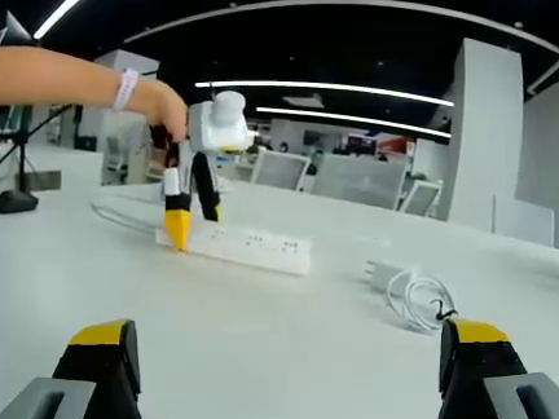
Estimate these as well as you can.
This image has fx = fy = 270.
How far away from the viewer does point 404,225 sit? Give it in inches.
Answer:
about 29.5 in
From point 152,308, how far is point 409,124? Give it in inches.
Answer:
about 196.5 in
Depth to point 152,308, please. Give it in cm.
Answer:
about 20.3 cm
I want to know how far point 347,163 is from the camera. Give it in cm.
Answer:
about 132.3 cm
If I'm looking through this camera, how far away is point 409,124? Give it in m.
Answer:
about 4.288 m
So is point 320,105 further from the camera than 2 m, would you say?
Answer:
yep
